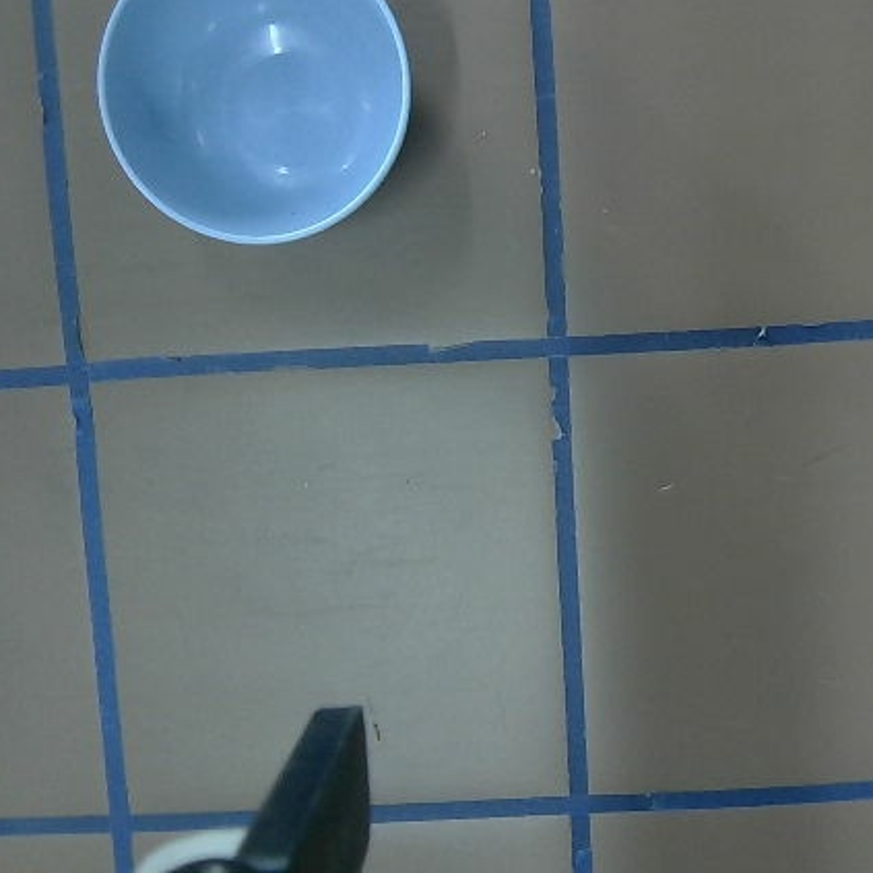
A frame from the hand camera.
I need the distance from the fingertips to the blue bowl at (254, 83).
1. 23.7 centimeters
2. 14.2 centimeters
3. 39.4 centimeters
3
